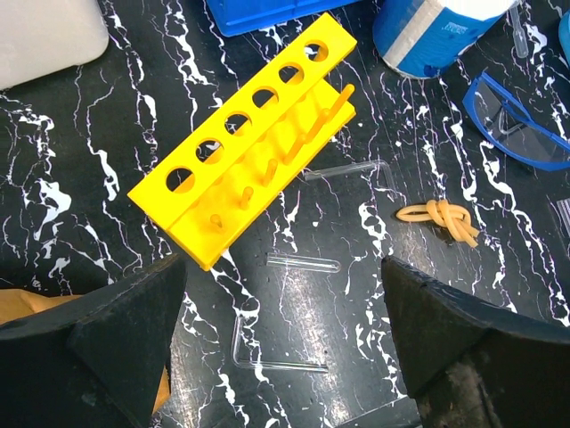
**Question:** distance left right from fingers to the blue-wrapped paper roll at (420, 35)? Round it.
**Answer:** 14 centimeters to the right

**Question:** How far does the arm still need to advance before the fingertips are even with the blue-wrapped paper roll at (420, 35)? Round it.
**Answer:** 29 centimeters

